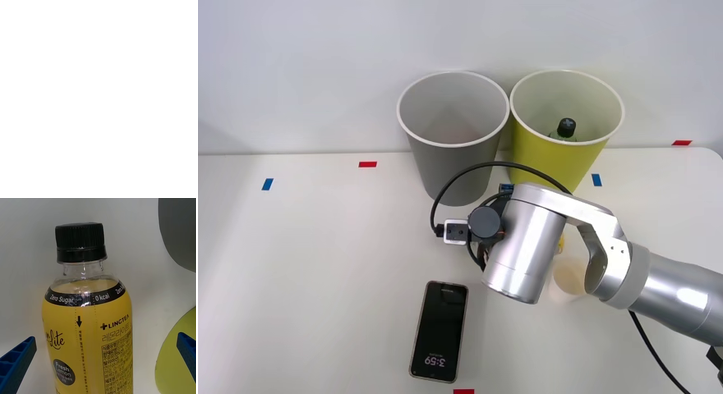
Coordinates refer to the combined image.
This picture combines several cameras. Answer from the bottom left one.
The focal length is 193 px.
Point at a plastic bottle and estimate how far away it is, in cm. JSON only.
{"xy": [91, 358], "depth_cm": 11.5}
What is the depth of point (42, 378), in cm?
17.2
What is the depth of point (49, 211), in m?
0.14
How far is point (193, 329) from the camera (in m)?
0.23
